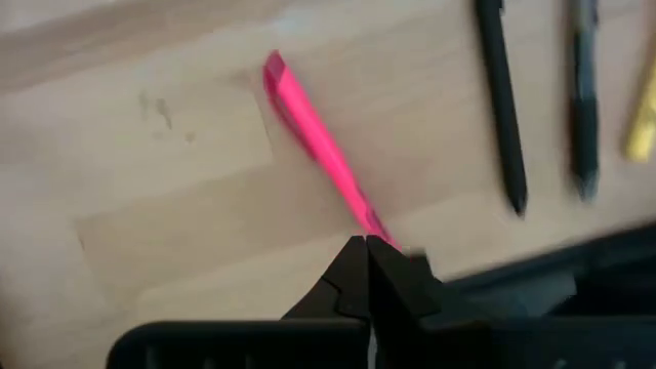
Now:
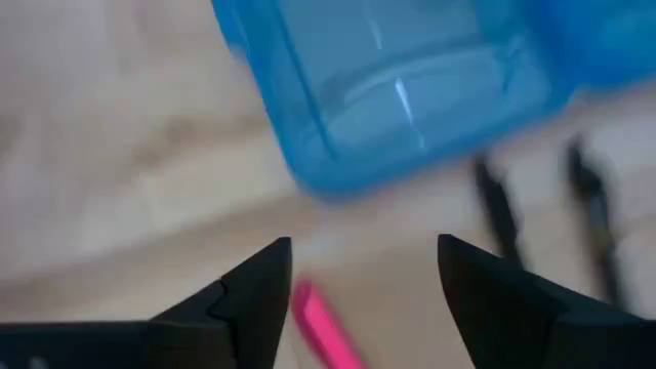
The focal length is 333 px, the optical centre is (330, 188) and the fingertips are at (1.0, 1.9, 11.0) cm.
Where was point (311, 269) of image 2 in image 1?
[280, 48]
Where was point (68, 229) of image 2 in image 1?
out of view
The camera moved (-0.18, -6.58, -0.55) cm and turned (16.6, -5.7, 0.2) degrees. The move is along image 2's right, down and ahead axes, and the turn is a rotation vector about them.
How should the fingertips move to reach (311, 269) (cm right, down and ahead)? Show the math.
Same point in image 1: (280, 48)
Lens distortion: small
Without the rotation = (280, 48) rotated by (-16.6, 5.7, -0.2) degrees = (316, 153)
Disparity in y = 153 − 269 = -116 px
Pixels from centre = 153 − 188 = -35 px
Depth = (focal length × move down − pixels from centre × move ahead) / disparity = (333 × (-6.58) − (-35) × (-0.55)) / (-116) = (-2191.14 − 19.25) / (-116) = -2210.39 / (-116) = 19.1 cm
Right of the camera = (x − centre x) × depth / focal length = (311 − 330) × 19.1 / 333 = -1.1 cm
Down from the camera = (y − centre y) × depth / focal length = (269 − 188) × 19.1 / 333 = 4.6 cm
From the fingertips = (right, down, depth) − fingertips = (-1.1, 4.6, 19.1) − (1.0, 1.9, 11.0) = (-2.1, 2.7, 8.1) cm
Between the fingers? no
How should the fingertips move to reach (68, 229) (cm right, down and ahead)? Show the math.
Same point in image 1: out of view, so can't triangulate
Depth by eye ≈ 20.2 cm
Right of the camera ≈ -16.2 cm
Down from the camera ≈ 2.5 cm
From the fingertips = (right, down, depth) − fingertips = (-16.2, 2.5, 20.2) − (1.0, 1.9, 11.0) = (-17.2, 0.6, 9.2) cm
Between the fingers? no
